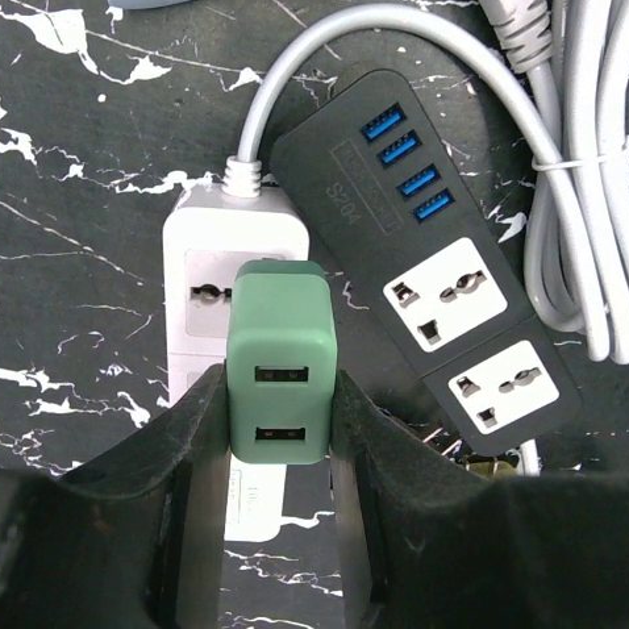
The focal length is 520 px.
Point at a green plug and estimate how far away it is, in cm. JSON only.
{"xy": [282, 336], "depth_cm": 11.6}
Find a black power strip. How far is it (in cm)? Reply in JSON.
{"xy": [367, 171], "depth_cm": 16.0}
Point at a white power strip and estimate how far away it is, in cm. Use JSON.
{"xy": [217, 230], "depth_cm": 16.8}
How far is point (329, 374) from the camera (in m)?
0.120
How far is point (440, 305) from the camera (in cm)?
18.3
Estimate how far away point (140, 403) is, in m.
0.239
